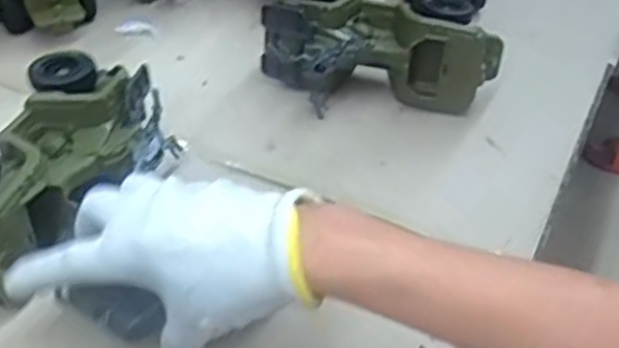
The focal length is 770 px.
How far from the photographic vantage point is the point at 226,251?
0.38 meters

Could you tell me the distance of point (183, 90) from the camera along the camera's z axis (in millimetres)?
664

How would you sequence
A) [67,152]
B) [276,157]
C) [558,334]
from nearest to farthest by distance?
[558,334] → [67,152] → [276,157]

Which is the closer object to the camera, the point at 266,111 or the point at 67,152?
the point at 67,152

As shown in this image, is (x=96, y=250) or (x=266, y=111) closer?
(x=96, y=250)

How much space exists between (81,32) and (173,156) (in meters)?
0.25

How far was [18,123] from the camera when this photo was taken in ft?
1.68

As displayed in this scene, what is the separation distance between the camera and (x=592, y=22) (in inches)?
37.14

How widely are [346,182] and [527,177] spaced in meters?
0.14

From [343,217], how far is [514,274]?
0.286 ft

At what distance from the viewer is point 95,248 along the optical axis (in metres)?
0.41

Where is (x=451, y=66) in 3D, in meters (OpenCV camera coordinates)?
(0.114, -0.087, 0.615)

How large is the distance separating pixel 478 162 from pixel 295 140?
0.14m

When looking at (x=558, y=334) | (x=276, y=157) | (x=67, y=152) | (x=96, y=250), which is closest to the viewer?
(x=558, y=334)

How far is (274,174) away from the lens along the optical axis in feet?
1.90

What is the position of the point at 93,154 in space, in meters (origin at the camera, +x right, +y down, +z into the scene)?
(-0.142, -0.013, 0.517)

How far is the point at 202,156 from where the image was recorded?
1.947 feet

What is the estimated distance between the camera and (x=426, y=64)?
624 millimetres

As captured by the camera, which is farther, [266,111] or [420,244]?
[266,111]

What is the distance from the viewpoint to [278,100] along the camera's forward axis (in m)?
0.64

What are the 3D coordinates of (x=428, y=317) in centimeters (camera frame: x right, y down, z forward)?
(5.7, 6.8, 36.7)

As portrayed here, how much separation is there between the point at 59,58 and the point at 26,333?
0.19 metres

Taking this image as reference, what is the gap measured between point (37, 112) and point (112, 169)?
0.06 m
